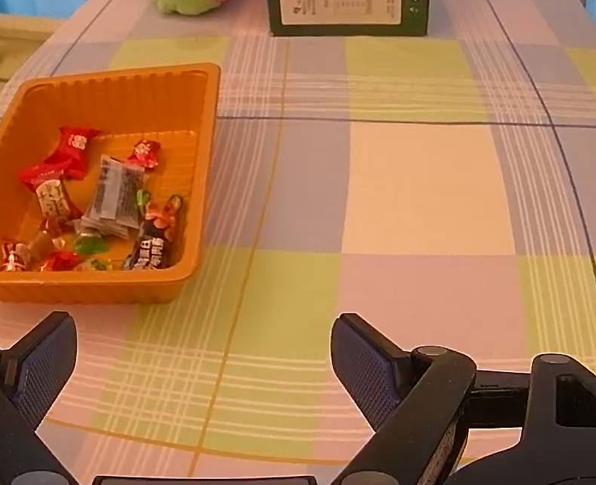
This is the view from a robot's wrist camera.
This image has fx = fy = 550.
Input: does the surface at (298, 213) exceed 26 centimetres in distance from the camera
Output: yes
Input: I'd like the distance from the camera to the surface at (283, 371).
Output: 38.3 centimetres
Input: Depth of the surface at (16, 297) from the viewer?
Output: 40.0 centimetres
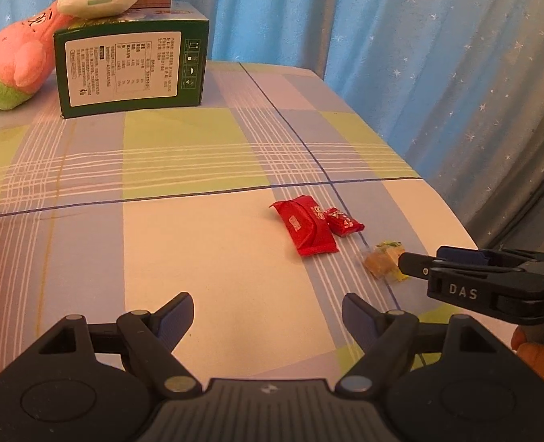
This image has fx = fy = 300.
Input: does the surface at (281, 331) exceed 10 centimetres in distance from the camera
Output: yes
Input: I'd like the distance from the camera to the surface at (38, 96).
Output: 35.1 centimetres
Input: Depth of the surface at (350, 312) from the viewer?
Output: 12.3 centimetres
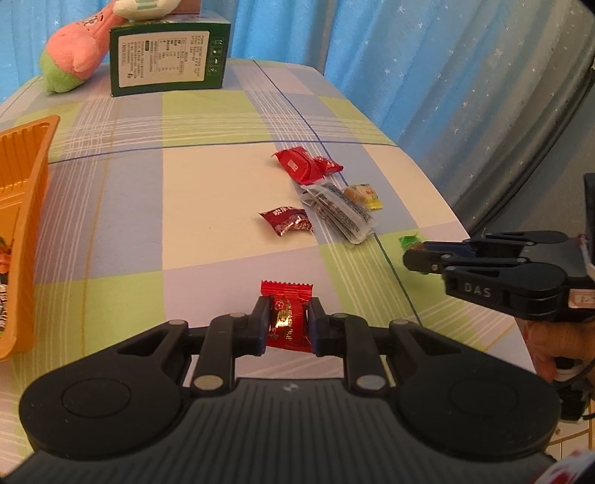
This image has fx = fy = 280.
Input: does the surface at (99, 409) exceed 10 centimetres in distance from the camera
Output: no
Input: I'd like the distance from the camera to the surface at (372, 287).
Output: 25.3 centimetres
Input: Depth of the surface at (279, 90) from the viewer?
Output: 48.6 centimetres
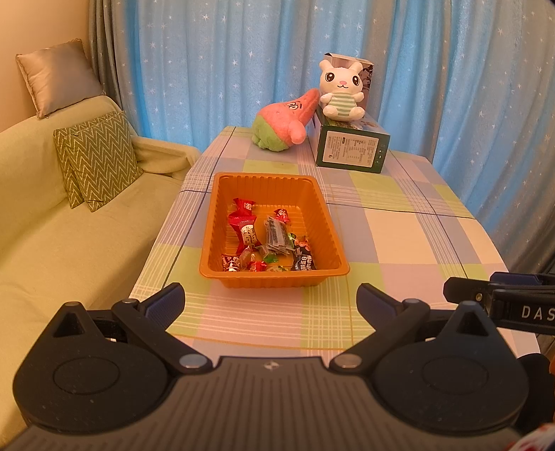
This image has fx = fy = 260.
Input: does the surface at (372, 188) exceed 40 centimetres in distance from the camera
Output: yes
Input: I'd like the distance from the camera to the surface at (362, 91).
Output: 71.0 centimetres
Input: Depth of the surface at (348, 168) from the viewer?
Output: 73.2 centimetres
